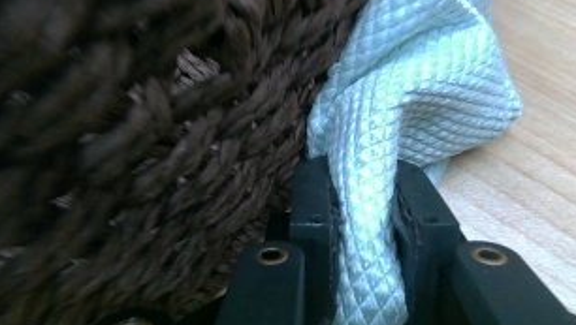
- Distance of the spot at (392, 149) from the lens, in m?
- The estimated depth of the spot at (392, 149) from the camera is 0.085 m.
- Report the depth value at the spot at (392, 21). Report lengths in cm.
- From where the picture was taken, the spot at (392, 21) is about 8.6 cm away.
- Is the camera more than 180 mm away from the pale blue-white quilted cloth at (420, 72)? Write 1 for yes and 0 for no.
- 0
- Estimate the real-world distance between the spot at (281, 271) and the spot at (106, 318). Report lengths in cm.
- The estimated distance from the spot at (106, 318) to the spot at (281, 271) is 2.7 cm.
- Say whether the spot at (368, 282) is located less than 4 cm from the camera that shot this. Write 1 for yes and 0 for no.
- 0
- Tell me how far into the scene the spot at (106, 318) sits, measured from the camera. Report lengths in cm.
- From the viewpoint of this photo, the spot at (106, 318) is 6.2 cm away.
